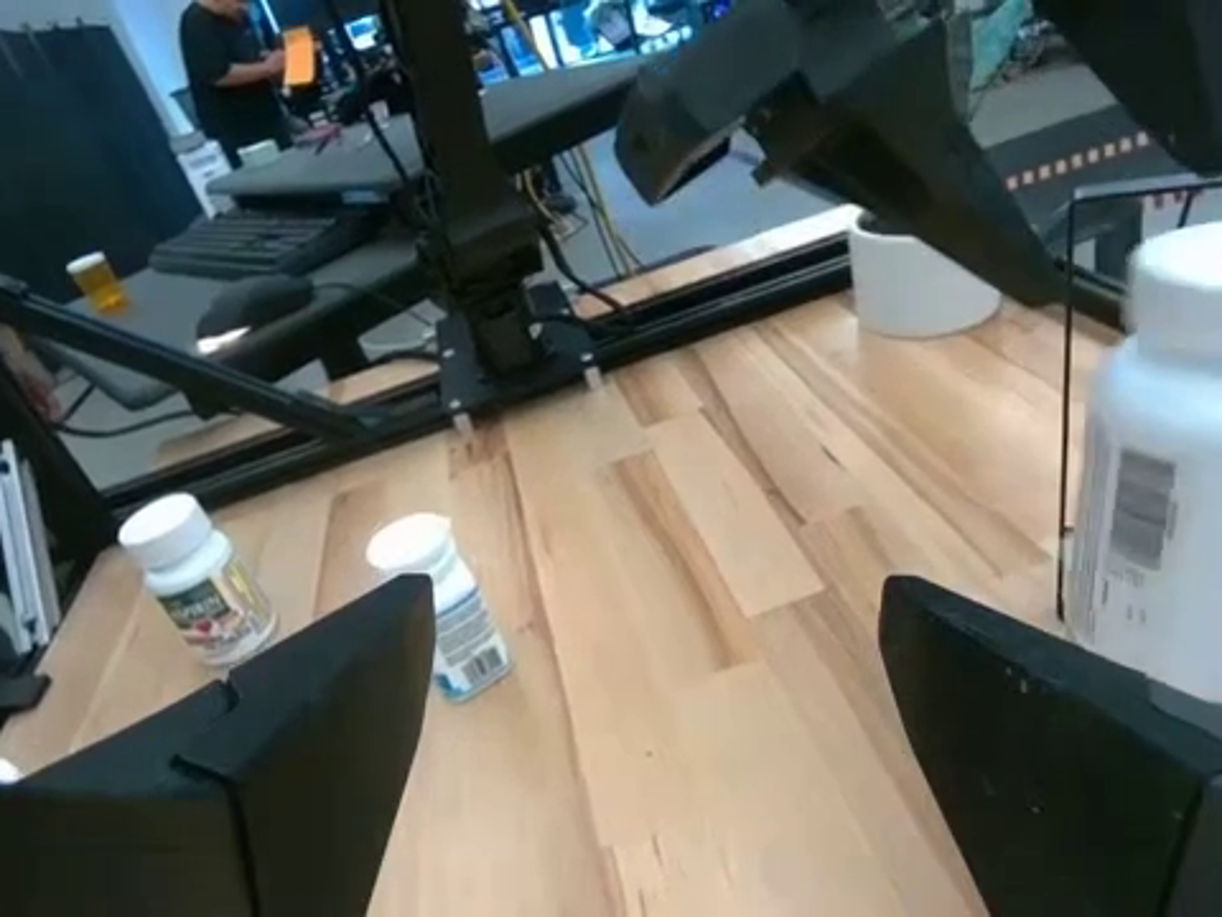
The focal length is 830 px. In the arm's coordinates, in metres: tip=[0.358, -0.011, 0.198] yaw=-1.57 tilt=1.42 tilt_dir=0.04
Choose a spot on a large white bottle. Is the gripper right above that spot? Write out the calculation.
Large white bottle: pixel (1220, 459)
Going straight down, the gripper lands: below the image
Gap right in the image ~ 0.128 m
Gap up in the image ~ 0.087 m
Image right, in the arm's axes = (cos(yaw), sin(yaw)) = (cos(-1.57), sin(-1.57)) = (0.001, -1.000)
Image up, in the arm's axes = (-sin(yaw), cos(yaw)) = (1.000, 0.001)
Move = gap right * image right + gap up * image up = 0.128 * (0.001, -1.000) + 0.087 * (1.000, 0.001) = (0.087, -0.128) m
New position = tip + move = (0.358, -0.011) + (0.087, -0.128) = (0.445, -0.139) m
Distance to move = sqrt(0.087**2 + (-0.128)**2) = 0.155 m
Lined up (within 0.02 m)? 0.155 >= 0.02, so no
